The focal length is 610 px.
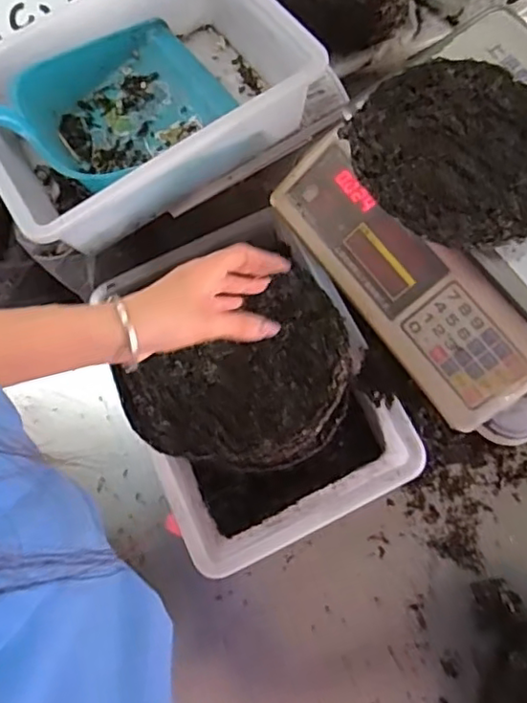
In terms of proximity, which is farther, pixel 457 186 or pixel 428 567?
pixel 428 567

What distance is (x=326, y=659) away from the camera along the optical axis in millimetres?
771

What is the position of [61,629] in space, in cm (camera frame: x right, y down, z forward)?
(-9.0, 12.2, 28.9)

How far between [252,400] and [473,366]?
0.714 feet

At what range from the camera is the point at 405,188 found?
54.3cm

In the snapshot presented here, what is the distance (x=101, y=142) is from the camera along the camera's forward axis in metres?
0.714

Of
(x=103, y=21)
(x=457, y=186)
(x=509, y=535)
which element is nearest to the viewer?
(x=457, y=186)

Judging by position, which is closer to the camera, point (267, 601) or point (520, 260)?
point (520, 260)

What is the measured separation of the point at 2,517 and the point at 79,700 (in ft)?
0.283

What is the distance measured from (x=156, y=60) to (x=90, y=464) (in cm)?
52.9

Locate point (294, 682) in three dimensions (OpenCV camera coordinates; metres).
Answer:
(0.036, 0.382, 0.773)

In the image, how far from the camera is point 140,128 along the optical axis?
71.3cm

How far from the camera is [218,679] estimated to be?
2.544ft

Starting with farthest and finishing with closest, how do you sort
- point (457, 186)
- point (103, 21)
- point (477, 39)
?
point (103, 21) → point (477, 39) → point (457, 186)

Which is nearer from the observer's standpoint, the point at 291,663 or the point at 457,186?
the point at 457,186

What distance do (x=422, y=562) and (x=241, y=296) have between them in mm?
439

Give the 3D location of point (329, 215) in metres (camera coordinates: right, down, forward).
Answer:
(0.071, -0.147, 0.644)

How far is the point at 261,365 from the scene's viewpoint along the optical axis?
1.971 ft

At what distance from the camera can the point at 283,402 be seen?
59.4cm

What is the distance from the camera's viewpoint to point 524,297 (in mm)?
560

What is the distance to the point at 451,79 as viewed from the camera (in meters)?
0.568

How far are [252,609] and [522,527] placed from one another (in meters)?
0.344

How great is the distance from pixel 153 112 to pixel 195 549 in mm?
509
